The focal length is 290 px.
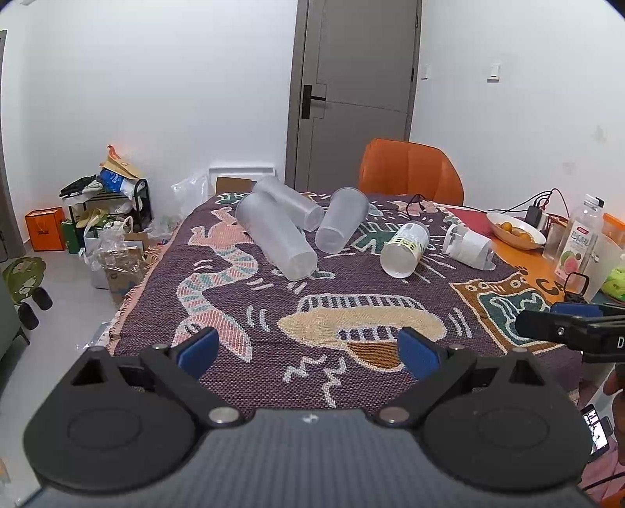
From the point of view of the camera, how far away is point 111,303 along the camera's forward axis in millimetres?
1362

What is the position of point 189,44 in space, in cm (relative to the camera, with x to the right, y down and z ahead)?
(-76.9, -138.9, 136.1)

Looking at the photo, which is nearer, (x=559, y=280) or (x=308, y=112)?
(x=559, y=280)

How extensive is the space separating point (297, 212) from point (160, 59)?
5.710 feet

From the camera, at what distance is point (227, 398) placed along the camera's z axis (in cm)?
25.0

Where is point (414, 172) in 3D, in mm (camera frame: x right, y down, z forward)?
(424, -357, 1083)

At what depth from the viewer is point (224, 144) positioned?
176.6cm

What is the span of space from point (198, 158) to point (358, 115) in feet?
3.678

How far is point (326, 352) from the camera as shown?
0.313 m

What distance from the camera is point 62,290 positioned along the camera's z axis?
137.1cm

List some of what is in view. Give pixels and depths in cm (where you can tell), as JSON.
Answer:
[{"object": "printed cup", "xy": [404, 248], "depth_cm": 42.8}, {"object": "patterned purple cloth", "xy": [242, 313], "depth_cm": 35.0}, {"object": "juice bottle", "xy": [580, 242]}, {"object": "orange chair", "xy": [410, 172], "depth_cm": 108.4}, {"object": "white cup", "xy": [469, 246], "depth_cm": 48.7}]

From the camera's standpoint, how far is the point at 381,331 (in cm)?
35.0

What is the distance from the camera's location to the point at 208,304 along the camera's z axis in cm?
36.4

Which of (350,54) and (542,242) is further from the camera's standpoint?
(350,54)

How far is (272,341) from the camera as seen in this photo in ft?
1.047

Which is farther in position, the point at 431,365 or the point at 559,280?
the point at 559,280

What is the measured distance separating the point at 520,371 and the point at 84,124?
93.88 inches

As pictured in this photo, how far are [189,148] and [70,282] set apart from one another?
4.034 feet
